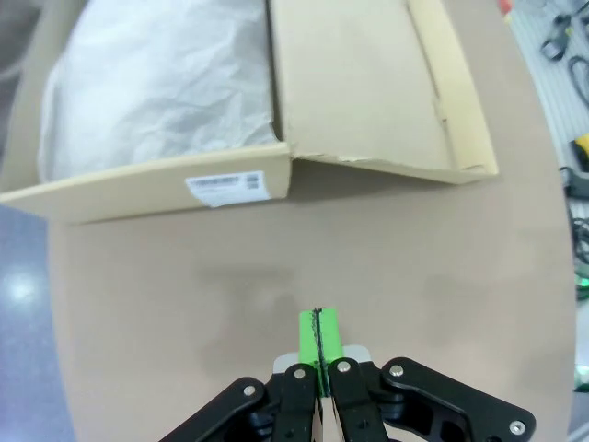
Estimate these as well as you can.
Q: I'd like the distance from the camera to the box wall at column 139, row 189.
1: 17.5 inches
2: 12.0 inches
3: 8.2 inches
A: 3
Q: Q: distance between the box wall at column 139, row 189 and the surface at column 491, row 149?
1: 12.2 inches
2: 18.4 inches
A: 1
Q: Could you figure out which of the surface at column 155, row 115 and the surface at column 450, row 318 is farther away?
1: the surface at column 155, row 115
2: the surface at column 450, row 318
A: 2
